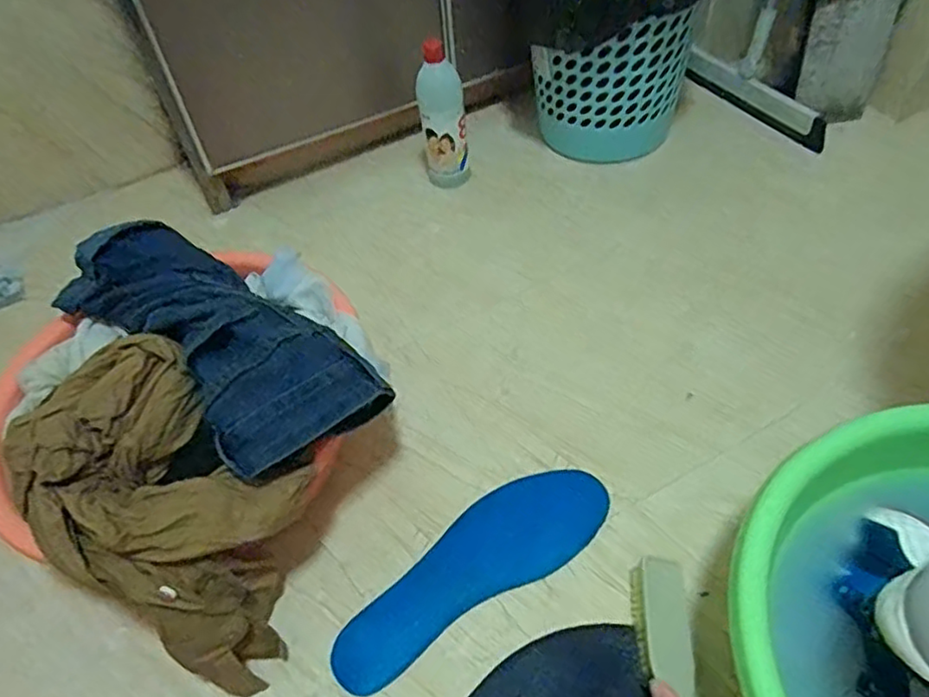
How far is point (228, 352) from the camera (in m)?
0.529
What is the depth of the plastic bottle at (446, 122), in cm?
86.3
